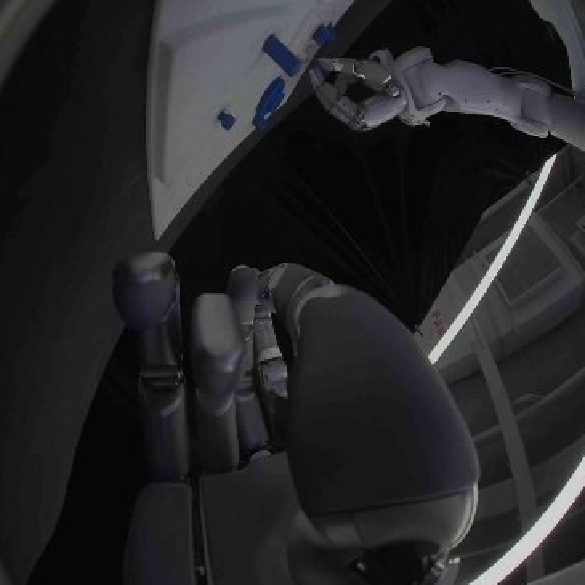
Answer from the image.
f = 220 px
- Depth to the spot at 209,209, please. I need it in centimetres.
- Roughly 46.0 centimetres
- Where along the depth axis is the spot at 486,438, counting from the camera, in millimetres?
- Roughly 1425 millimetres
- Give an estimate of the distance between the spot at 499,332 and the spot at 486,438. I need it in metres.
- Roughly 0.969 metres
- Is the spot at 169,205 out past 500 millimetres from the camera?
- Nope
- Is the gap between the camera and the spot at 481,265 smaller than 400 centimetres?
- Yep
